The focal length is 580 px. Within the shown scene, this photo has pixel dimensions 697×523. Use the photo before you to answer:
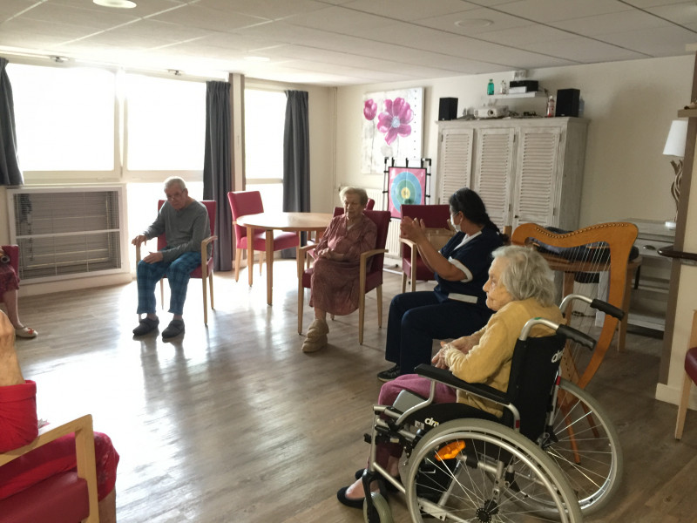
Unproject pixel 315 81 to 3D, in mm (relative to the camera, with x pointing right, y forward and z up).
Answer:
(-371, 6625, 2041)

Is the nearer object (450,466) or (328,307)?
(450,466)

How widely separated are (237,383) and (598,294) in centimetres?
301

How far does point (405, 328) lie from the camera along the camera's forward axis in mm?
2900

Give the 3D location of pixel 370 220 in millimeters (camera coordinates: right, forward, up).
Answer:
(156, 4098, 290)

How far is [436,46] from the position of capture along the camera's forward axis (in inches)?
168

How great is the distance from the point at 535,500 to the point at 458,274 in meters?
1.05

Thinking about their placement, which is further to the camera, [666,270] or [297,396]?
[666,270]

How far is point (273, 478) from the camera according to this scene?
2324mm

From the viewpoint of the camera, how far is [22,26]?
383 centimetres

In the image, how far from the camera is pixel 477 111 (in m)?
5.45

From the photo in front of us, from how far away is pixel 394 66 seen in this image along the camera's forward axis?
5320 mm

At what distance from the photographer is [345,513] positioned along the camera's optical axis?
2113 mm

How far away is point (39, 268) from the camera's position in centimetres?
518

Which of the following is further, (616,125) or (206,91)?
(206,91)

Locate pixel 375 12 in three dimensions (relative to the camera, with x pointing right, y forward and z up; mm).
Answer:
(148, 3262, 1390)

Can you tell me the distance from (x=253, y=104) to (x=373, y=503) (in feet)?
18.2

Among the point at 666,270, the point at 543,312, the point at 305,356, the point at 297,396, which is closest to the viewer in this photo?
the point at 543,312

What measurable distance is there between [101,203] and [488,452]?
482 cm

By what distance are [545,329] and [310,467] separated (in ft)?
3.86

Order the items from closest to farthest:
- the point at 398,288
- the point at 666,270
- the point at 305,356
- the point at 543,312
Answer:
the point at 543,312 → the point at 305,356 → the point at 666,270 → the point at 398,288

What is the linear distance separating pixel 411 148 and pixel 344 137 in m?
1.12

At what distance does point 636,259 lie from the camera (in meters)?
3.89
